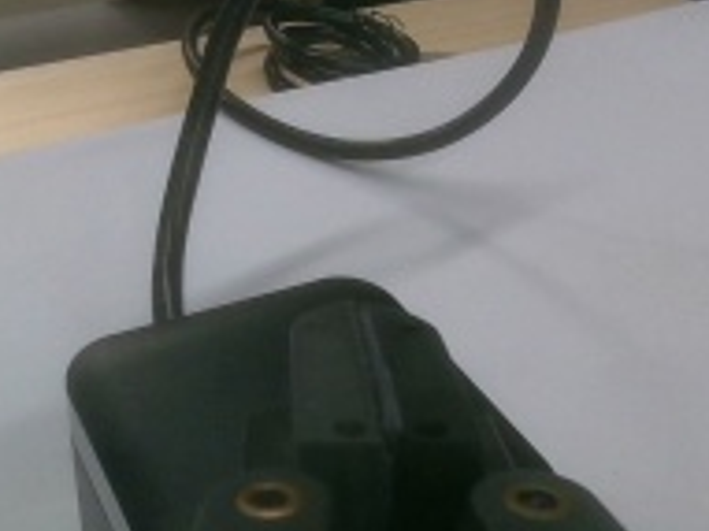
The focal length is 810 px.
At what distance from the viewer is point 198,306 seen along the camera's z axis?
218mm

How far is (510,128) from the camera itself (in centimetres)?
33.3

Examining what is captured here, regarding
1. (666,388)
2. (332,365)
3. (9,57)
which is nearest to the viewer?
(332,365)

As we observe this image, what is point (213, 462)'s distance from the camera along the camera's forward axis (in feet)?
0.33

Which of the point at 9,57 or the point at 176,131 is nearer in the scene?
the point at 176,131

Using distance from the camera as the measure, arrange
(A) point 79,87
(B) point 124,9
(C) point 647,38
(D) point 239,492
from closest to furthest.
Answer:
(D) point 239,492, (A) point 79,87, (C) point 647,38, (B) point 124,9

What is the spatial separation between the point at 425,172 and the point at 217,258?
9.2cm

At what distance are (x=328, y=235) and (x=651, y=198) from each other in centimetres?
12.7

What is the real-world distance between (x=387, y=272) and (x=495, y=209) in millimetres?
58

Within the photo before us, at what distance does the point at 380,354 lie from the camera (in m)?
0.10

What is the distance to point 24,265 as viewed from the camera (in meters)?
0.22

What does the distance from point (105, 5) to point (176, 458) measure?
65.22 inches

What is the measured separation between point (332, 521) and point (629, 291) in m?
0.21

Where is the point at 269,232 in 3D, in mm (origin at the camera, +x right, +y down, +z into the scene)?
(-27, -10, 250)

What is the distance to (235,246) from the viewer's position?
24.2 centimetres

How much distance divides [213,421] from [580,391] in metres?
0.13

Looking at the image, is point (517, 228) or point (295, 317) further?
point (517, 228)

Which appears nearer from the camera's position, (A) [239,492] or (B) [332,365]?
(A) [239,492]

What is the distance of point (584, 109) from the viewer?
358mm

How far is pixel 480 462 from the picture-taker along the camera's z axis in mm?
80

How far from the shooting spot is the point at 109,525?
0.12m

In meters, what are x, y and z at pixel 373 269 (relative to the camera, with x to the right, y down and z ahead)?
(0.005, 0.001, 0.245)

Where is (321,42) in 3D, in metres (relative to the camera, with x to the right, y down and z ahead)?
(-0.017, -0.104, 0.386)
